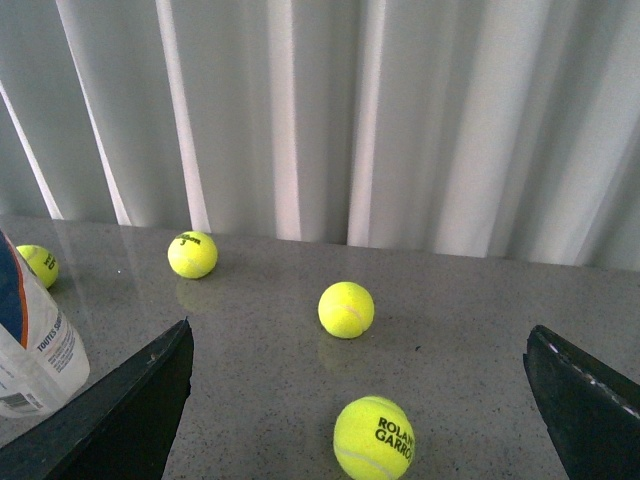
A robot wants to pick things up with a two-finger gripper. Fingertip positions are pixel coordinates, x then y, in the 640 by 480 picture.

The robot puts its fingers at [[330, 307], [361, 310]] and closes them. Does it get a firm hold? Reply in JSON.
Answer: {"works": false, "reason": "too_narrow"}

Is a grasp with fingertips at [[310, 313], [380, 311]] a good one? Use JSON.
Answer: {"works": true}

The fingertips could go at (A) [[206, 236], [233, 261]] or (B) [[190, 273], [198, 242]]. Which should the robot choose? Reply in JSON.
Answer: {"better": "B", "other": "slips"}

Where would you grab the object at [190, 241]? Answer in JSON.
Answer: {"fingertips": [[163, 260], [221, 255]]}

